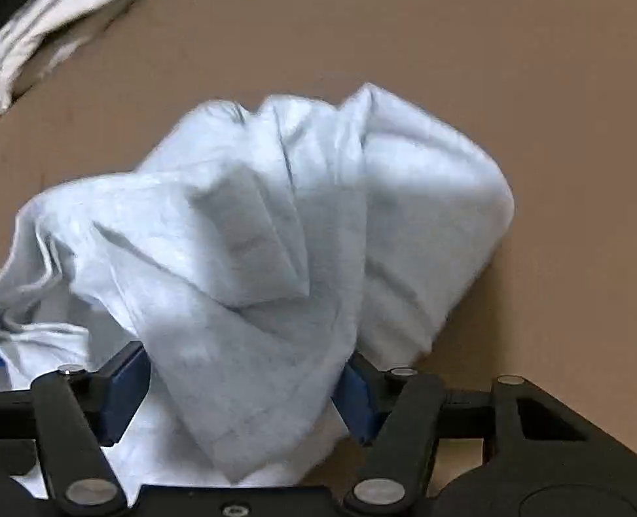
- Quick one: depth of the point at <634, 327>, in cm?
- About 14.1 centimeters from the camera.
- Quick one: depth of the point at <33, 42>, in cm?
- About 38.8 centimeters from the camera.
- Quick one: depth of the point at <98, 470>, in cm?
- About 5.9 centimeters from the camera.
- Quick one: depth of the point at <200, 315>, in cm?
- About 12.2 centimeters from the camera.
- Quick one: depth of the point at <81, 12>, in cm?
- About 39.4 centimeters from the camera.
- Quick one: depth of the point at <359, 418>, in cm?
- About 10.3 centimeters from the camera.
